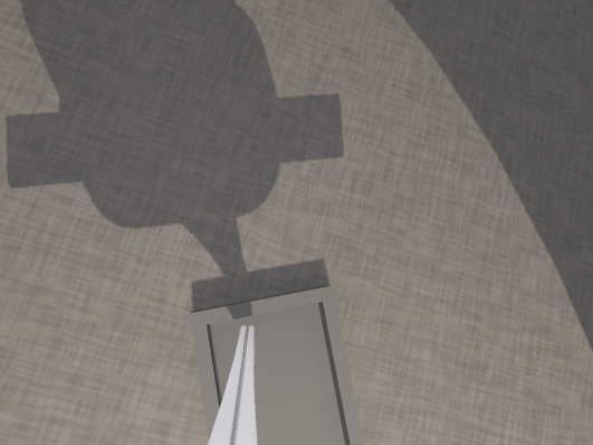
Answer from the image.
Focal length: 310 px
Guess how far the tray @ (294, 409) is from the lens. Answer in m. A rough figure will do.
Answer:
0.14 metres.
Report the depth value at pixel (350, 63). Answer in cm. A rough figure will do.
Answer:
18 centimetres.
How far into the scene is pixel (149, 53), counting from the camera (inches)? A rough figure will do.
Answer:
6 inches.
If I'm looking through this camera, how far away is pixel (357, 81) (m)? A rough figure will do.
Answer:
0.18 metres.
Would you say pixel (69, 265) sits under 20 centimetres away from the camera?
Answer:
Yes.
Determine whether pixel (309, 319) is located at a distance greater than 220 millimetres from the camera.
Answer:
No.
